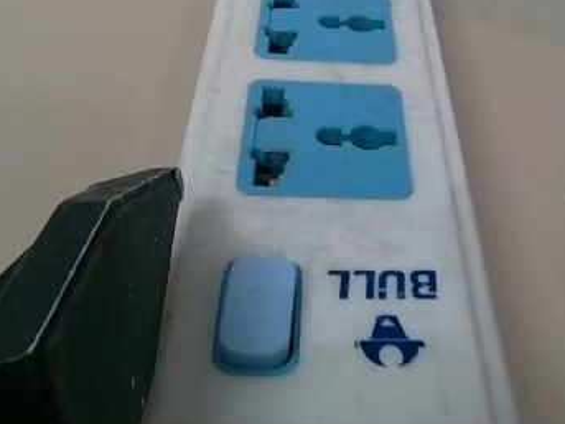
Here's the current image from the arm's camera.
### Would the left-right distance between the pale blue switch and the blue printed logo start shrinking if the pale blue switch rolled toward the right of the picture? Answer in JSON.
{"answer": "yes"}

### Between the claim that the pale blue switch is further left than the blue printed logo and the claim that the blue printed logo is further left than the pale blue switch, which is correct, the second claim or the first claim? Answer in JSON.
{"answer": "the first claim"}

